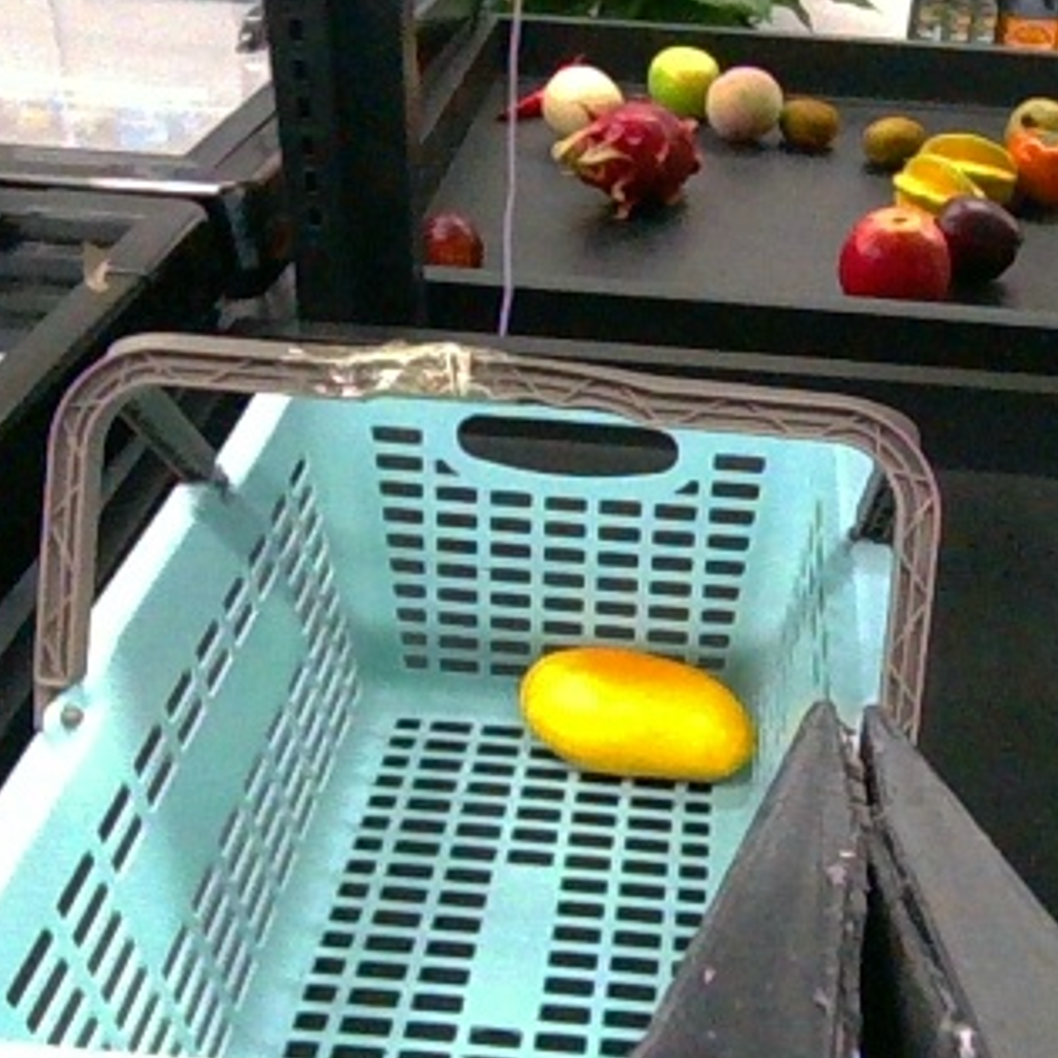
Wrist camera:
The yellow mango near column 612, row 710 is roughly 0.061 m across.
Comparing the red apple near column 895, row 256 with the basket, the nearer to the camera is the basket.
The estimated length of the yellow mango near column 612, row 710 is 0.118 m.
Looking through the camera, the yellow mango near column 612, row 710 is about 0.671 m away.
